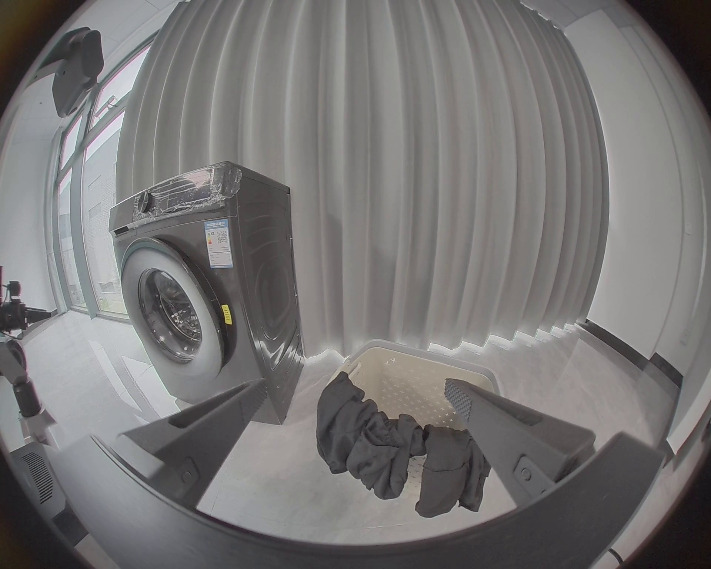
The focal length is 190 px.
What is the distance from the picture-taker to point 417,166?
2.414ft

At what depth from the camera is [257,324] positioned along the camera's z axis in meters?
0.483

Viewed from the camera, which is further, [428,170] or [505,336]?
[505,336]

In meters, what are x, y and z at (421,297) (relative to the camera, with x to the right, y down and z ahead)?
(0.317, 0.063, 0.902)

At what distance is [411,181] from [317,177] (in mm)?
403

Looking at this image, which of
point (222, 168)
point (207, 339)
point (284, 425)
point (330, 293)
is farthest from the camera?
point (330, 293)

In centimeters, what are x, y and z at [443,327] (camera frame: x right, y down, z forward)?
(47.2, 23.1, 97.4)

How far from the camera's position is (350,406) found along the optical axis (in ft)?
1.097

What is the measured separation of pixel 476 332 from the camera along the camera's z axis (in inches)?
38.85

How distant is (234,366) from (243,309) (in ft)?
0.676

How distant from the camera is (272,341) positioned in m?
0.574

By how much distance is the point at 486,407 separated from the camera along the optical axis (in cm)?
6.6

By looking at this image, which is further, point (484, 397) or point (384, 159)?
point (384, 159)

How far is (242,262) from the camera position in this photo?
41.6 cm

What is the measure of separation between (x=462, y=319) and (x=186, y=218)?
3.871 feet

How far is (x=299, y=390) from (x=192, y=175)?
0.860 meters

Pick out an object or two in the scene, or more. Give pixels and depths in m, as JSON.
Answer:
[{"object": "basket", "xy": [422, 378], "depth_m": 0.519}, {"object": "clothes", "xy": [392, 445], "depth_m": 0.268}]

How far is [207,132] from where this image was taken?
63.7cm
